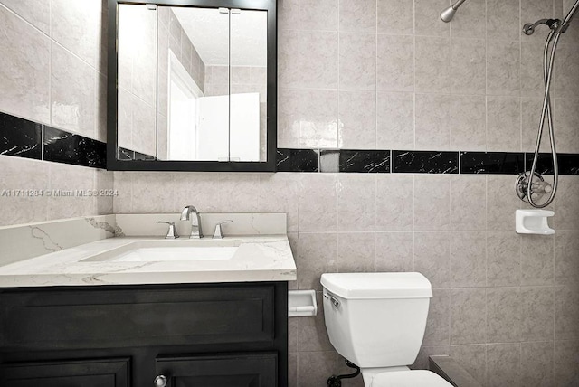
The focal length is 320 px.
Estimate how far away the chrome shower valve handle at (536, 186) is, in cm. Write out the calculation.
Opposite edges: (515, 187), (552, 188)
Actual span ≈ 19.5 cm
Span in pixels = √((552 - 515)² + (188 - 187)²) = 37 px
Depth = focal length × actual span / span in pixels = 320 × 19.5 / 37 = 168.6 cm
